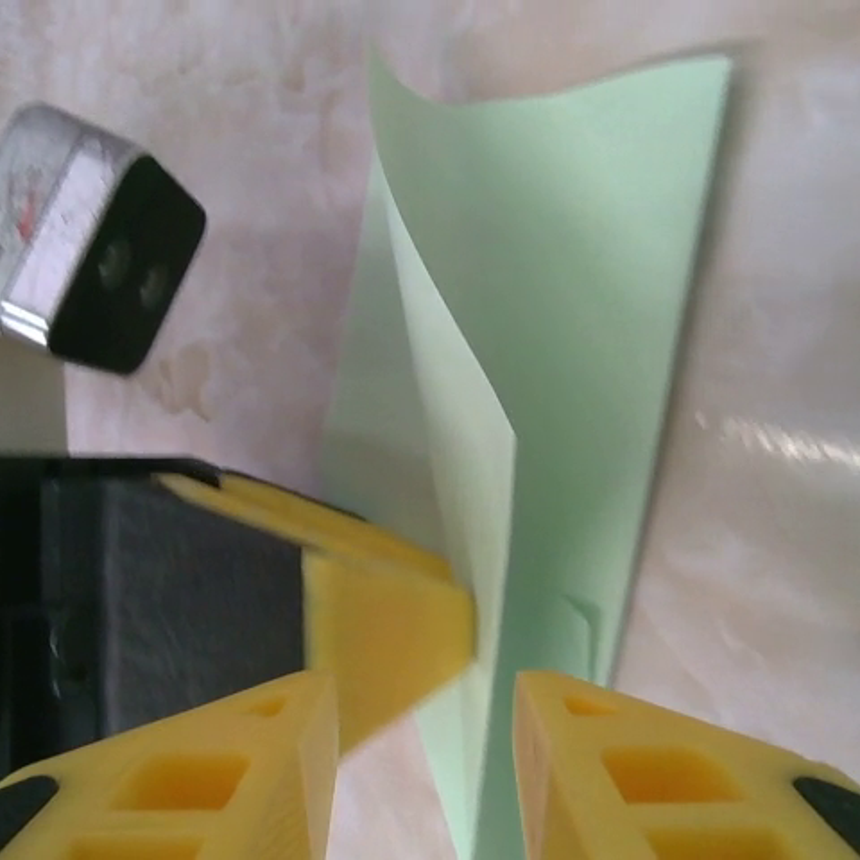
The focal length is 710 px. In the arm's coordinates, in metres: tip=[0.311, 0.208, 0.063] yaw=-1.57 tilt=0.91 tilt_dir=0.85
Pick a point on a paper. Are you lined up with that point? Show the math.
Paper: at (533, 224)
Spot straight below the gripper: (622, 645)
Offset right in the image ≈ -0.016 m
Offset up in the image ≈ 0.084 m
Image right, in the arm's axes = (cos(yaw), sin(yaw)) = (cos(-1.57), sin(-1.57)) = (0.001, -1.000)
Image up, in the arm's axes = (-sin(yaw), cos(yaw)) = (1.000, 0.001)
Move = offset right * image right + offset up * image up = -0.016 * (0.001, -1.000) + 0.084 * (1.000, 0.001) = (0.084, 0.016) m
New position = tip + move = (0.311, 0.208) + (0.084, 0.016) = (0.395, 0.224) m
Length of the move = sqrt(0.084^2 + 0.016^2) = 0.086 m
Lined up (within 0.02 m)? 0.086 >= 0.02, so no
